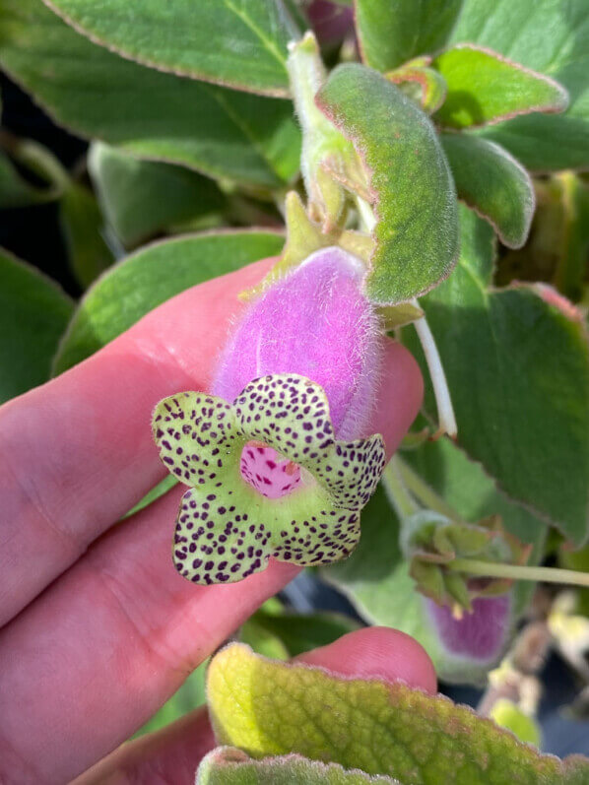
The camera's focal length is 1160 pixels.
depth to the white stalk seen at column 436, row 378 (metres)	0.15
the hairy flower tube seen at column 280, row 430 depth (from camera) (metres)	0.13
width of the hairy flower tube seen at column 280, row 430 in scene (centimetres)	3
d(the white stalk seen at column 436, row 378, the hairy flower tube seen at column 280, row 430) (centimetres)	3
